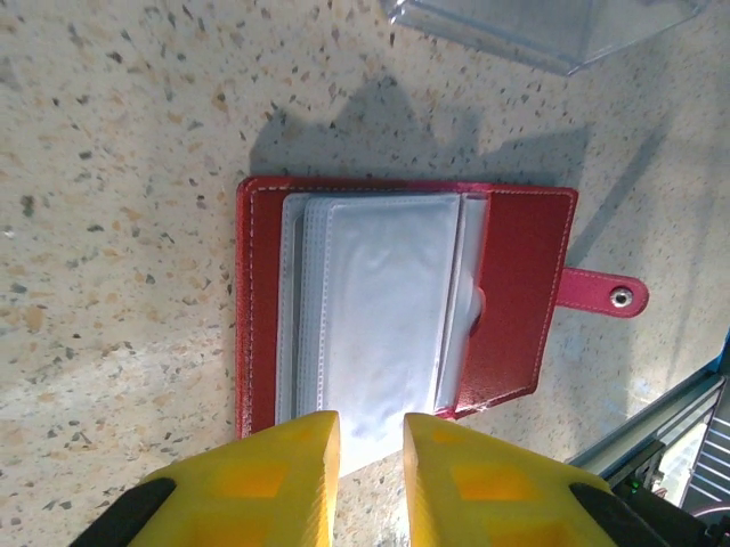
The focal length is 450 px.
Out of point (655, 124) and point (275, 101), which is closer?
point (275, 101)

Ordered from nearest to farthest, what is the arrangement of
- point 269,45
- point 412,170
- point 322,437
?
point 322,437 < point 269,45 < point 412,170

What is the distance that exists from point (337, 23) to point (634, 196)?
22.3 centimetres

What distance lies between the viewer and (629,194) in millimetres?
259

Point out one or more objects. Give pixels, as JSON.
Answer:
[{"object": "clear box", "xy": [536, 23]}]

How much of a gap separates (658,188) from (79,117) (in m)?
0.315

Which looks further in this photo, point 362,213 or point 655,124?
point 655,124

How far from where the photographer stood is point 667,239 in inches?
12.51

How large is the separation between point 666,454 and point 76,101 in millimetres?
610

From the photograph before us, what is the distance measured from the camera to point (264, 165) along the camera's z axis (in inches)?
4.67

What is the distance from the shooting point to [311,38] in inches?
4.60

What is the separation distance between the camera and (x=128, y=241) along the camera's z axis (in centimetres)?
10.3

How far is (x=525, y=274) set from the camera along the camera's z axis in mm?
196

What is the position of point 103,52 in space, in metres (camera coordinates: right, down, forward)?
(-0.054, -0.045, 0.091)

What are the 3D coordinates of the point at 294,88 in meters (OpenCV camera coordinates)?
(-0.019, -0.049, 0.118)

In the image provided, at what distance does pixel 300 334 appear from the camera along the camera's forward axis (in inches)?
5.06

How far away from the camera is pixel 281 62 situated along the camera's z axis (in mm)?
114

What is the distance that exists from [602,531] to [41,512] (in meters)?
0.125
